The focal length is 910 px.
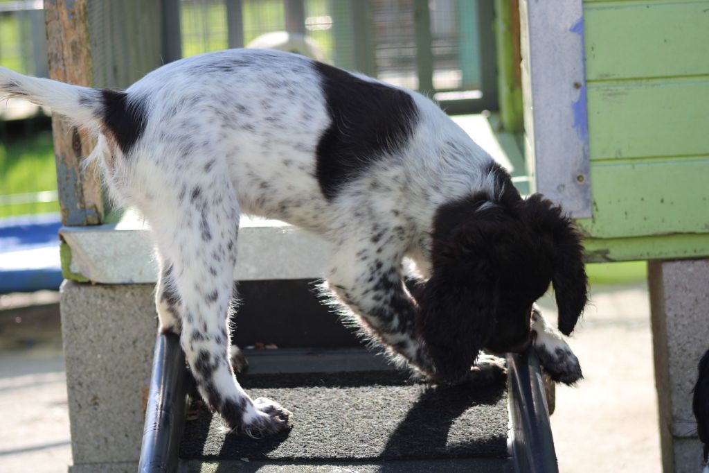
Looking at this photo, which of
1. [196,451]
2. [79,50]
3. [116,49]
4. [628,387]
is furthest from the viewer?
[628,387]

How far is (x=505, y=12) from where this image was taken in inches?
243

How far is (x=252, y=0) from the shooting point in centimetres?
652

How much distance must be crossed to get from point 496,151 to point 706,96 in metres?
1.76

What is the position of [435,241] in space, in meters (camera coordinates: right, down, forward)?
(0.29, 0.02, 3.30)

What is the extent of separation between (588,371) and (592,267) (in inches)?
95.8

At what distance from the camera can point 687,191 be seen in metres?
4.14

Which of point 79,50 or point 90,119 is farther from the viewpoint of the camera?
point 79,50

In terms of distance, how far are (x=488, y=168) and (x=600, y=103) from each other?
3.08 feet

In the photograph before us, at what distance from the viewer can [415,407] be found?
138 inches

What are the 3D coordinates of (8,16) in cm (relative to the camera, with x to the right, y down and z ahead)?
(-498, -316, 1305)

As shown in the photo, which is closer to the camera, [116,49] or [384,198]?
[384,198]

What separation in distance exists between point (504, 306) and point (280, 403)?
3.27 ft

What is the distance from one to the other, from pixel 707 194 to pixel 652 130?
0.39m

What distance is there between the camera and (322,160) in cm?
342

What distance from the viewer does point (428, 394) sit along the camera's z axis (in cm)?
361

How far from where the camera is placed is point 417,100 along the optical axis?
142 inches

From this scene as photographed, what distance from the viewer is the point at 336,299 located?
3.66 m

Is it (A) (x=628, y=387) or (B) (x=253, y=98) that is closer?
(B) (x=253, y=98)

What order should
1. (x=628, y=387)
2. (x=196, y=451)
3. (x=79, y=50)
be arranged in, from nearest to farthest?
(x=196, y=451) < (x=79, y=50) < (x=628, y=387)

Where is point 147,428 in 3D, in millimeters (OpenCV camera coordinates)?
(-730, 679, 3203)

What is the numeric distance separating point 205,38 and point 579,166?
328 cm

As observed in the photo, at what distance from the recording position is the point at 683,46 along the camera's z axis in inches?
158
